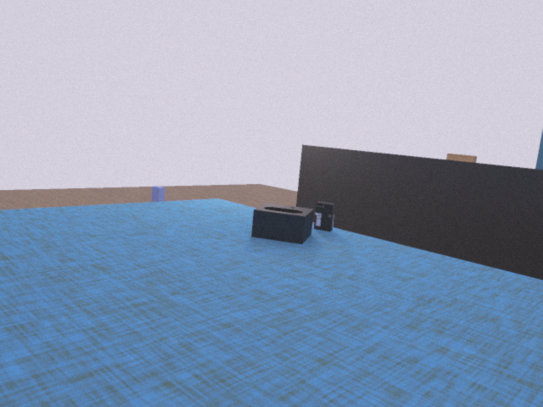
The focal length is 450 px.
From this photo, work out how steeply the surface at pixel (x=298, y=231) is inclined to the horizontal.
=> 90 degrees
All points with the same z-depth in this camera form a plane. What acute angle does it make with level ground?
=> 81 degrees
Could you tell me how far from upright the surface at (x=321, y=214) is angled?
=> 0 degrees
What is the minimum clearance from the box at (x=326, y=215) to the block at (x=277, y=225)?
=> 2.1 inches
